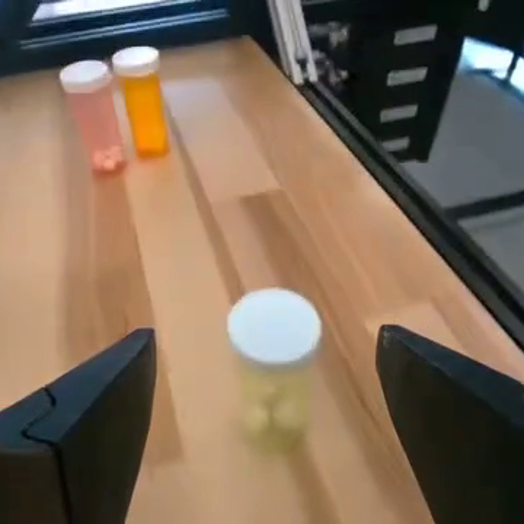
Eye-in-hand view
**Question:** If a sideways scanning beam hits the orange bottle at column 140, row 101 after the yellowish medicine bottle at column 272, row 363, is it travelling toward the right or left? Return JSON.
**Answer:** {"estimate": "left"}

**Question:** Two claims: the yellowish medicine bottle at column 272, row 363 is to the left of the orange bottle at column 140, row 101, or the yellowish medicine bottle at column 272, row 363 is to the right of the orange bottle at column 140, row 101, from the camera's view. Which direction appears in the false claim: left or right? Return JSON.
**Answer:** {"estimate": "left"}

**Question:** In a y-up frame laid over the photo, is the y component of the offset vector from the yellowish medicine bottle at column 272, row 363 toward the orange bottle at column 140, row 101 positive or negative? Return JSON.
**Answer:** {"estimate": "positive"}

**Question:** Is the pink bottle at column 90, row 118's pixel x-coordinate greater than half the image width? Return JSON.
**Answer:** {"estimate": "no"}

